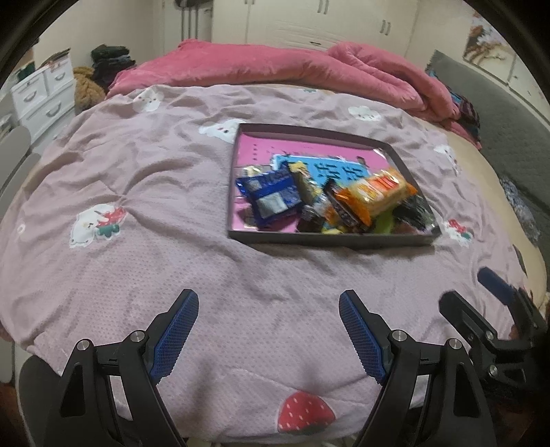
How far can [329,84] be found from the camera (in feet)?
2.017

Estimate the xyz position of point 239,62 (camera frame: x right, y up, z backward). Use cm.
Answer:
(-10.4, 57.7, -52.5)

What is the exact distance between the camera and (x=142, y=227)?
0.715 feet

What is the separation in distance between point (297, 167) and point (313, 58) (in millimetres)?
632

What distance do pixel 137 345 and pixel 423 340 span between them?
26.7cm

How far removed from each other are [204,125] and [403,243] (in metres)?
0.390

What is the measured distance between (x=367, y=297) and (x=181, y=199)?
261 mm

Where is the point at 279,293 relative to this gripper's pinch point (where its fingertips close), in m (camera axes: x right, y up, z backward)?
(0.009, -0.023, -0.075)

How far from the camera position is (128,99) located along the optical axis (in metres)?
0.354

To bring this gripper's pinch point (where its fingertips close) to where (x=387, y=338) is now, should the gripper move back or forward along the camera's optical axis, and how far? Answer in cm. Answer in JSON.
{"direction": "back", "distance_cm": 6.3}

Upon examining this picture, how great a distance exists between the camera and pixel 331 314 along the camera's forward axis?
0.198 metres

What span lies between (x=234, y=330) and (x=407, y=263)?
9.20 inches

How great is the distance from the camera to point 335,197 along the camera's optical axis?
0.246 metres

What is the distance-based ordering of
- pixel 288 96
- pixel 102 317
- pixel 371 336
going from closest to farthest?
1. pixel 371 336
2. pixel 102 317
3. pixel 288 96

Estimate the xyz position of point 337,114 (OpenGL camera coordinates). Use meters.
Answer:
(0.158, 0.286, -0.424)

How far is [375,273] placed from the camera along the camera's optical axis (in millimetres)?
231

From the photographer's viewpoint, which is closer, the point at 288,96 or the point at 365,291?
the point at 365,291

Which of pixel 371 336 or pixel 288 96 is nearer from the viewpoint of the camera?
pixel 371 336

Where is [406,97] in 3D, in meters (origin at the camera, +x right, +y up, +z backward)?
(0.582, 0.591, -0.626)

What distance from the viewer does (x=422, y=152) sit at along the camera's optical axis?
0.402 metres

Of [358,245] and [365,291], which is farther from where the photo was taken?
[358,245]

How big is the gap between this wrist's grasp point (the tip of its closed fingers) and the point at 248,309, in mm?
74

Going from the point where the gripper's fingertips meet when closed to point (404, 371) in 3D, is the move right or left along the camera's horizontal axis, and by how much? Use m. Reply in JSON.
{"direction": "right", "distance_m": 0.045}

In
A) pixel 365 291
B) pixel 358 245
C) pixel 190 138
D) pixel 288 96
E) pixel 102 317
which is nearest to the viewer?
pixel 102 317

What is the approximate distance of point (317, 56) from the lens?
0.566 m

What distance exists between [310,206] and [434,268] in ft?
0.684

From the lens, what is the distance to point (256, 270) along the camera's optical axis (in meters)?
0.210
